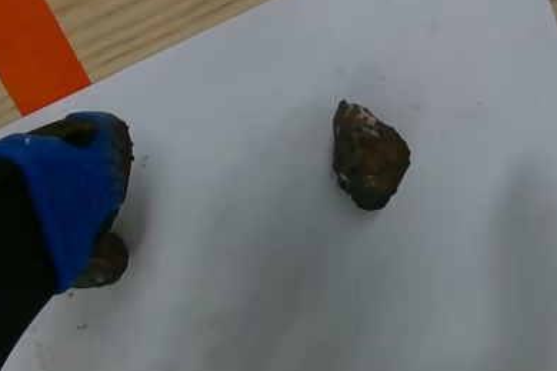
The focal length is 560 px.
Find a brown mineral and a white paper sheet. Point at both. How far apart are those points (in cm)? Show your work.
Brown mineral: at (370, 154), depth ~ 13.4 cm
White paper sheet: at (279, 357), depth ~ 16.5 cm
Gap in the image plane ~ 6.5 cm
Depth gap = 16.5 - 13.4 = 3.1 cm
Distance = sqrt(gap in the image plane**2 + depth gap**2) = sqrt(6.5**2 + 3.1**2) = 7.2 cm
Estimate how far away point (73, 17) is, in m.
0.140
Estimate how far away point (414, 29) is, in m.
0.147
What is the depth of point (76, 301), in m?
0.156
